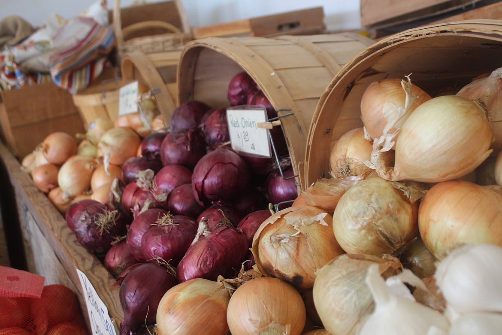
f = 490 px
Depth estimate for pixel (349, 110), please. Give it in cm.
61.2
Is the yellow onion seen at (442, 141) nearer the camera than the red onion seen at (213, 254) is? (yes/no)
yes
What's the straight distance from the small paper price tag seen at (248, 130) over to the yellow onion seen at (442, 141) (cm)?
31.5
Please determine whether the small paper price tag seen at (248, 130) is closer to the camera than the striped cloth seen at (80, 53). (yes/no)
yes
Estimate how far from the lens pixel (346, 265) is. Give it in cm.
45.7
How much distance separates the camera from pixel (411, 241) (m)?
0.490
